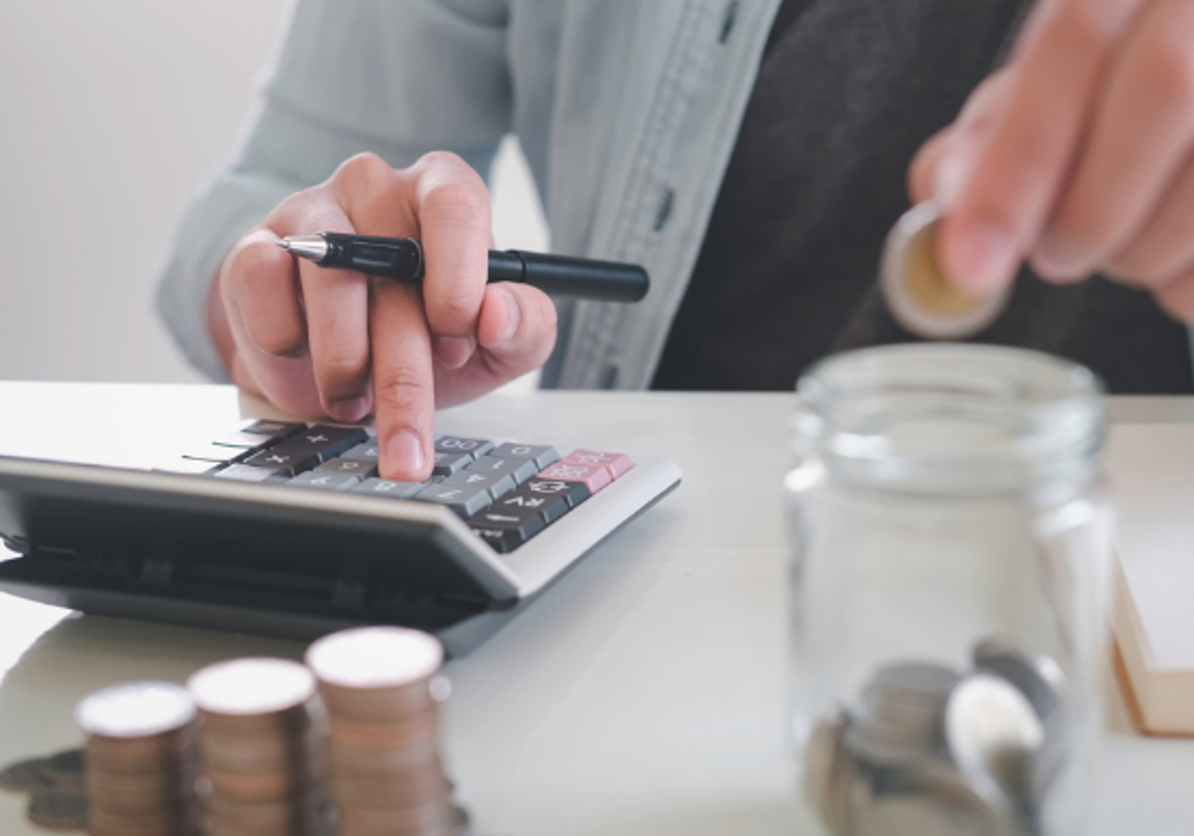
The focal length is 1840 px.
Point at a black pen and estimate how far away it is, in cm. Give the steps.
Position in the image: (499, 264)
Edges: (279, 243), (646, 286)
Size in pixels = sqrt((646 - 279)^2 + (286 - 243)^2) = 370 px
Physical size: about 13.1 cm
Distance from the camera = focal length * physical size / size in pixels = 1840 * 13.1 / 370 = 65.1 cm
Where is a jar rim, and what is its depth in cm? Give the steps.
Position in the image: (953, 418)
Edges: (797, 411), (1102, 422)
Size in pixels = sqrt((1102 - 797)^2 + (422 - 411)^2) = 305 px
Physical size: about 6.7 cm
Distance from the camera = focal length * physical size / size in pixels = 1840 * 6.7 / 305 = 40.4 cm
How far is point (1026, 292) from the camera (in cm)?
84.4
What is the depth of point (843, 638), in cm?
41.0
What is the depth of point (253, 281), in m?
0.61
